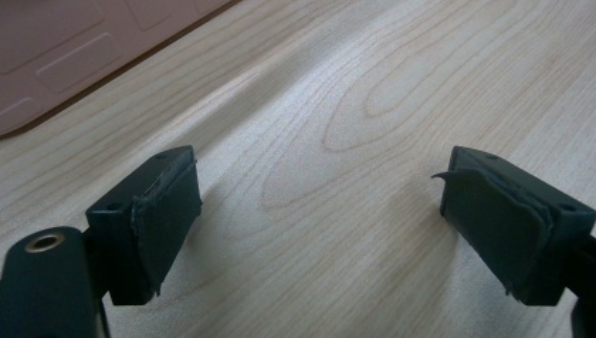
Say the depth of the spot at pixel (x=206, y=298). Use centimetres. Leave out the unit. 9.0
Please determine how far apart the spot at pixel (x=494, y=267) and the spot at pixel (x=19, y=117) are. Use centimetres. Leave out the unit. 15.3
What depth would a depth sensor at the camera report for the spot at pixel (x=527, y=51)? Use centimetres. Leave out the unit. 13.0
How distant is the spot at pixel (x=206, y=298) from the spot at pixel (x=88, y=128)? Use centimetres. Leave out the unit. 7.7
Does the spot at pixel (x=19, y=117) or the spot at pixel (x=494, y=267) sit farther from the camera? spot at pixel (x=19, y=117)
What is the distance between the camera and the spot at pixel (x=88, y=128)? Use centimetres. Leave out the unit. 11.3
